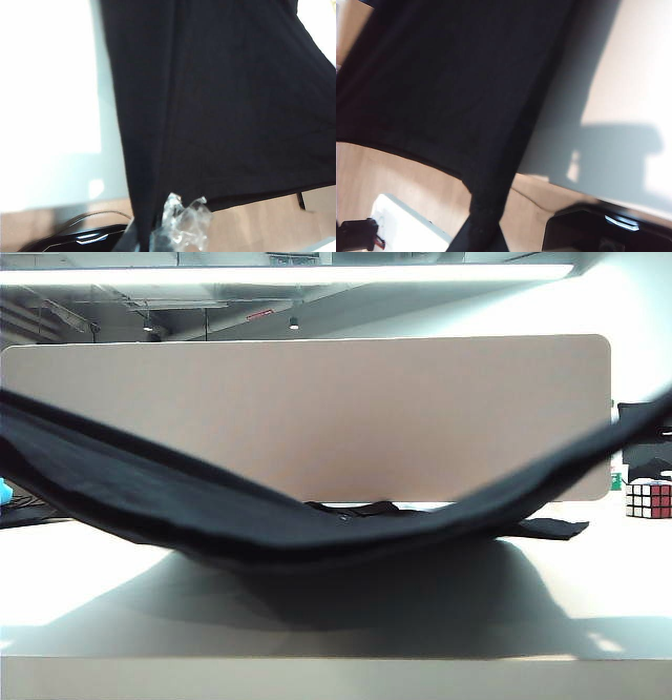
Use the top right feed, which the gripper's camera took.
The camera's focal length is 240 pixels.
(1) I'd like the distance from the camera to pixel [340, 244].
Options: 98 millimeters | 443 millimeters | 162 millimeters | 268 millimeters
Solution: 443 millimeters
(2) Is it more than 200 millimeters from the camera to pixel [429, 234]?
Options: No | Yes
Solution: Yes
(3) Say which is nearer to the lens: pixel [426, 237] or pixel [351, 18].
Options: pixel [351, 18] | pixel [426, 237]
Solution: pixel [426, 237]
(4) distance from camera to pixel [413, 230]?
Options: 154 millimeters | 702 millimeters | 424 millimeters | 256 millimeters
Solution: 424 millimeters
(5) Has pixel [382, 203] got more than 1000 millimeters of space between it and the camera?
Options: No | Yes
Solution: No
